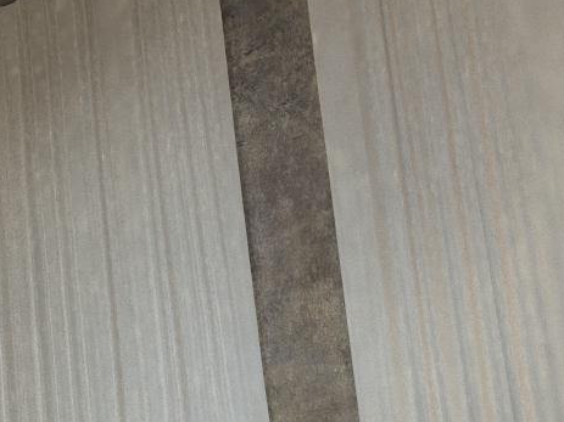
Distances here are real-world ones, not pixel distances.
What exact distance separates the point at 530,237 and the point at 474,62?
183 cm

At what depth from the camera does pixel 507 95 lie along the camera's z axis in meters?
10.1

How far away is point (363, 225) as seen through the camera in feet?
33.7

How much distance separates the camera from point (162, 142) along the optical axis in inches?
455

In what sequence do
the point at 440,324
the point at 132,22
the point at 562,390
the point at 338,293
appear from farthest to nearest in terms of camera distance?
the point at 132,22
the point at 338,293
the point at 440,324
the point at 562,390

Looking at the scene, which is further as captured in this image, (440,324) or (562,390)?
(440,324)

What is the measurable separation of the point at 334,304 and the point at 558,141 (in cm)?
253

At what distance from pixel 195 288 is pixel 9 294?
2320 mm

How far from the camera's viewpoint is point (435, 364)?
31.3 ft

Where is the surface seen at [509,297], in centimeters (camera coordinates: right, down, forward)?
(201, 75, 944)

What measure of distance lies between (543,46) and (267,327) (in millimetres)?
3652

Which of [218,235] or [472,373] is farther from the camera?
[218,235]

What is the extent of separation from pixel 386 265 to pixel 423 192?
2.48 feet

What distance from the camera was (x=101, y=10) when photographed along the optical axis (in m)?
12.4

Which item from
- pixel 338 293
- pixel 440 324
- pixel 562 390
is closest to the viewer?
pixel 562 390

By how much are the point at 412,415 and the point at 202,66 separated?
441 centimetres

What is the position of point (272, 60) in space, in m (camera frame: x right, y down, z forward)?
(-0.10, -1.52, 11.50)

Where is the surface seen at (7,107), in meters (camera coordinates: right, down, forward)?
(-3.08, -1.13, 12.55)

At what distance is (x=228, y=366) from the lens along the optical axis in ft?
34.0

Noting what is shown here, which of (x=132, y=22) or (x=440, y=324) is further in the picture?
(x=132, y=22)

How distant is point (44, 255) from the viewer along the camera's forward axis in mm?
11782

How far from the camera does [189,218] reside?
11.1 metres

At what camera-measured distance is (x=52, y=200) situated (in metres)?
11.9
